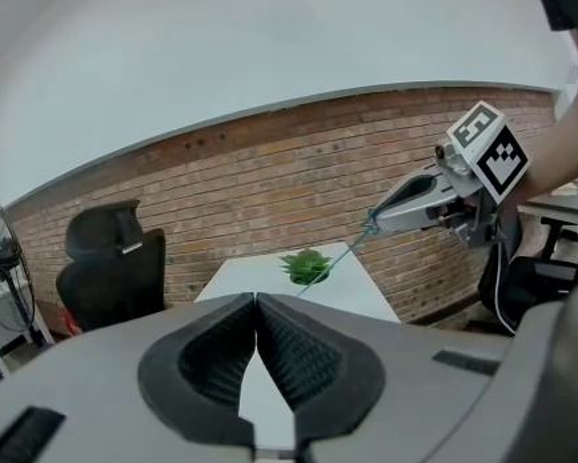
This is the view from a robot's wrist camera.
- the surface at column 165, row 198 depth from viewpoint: 0.927 m
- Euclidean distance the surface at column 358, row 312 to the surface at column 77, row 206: 1.634 m
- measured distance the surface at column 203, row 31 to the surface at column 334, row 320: 1.145 m
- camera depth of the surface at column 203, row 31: 0.588 m
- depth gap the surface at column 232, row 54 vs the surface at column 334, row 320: 0.556 m
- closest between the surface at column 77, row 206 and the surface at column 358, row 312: The surface at column 358, row 312
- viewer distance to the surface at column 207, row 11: 0.550 m
